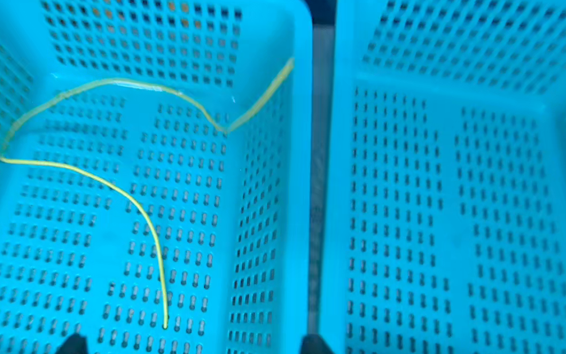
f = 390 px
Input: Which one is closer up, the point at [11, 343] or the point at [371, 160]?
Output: The point at [11, 343].
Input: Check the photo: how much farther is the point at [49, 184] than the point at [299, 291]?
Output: 8.7 centimetres.
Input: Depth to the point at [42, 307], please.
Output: 26.9 centimetres.
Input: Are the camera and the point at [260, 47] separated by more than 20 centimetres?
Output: Yes.
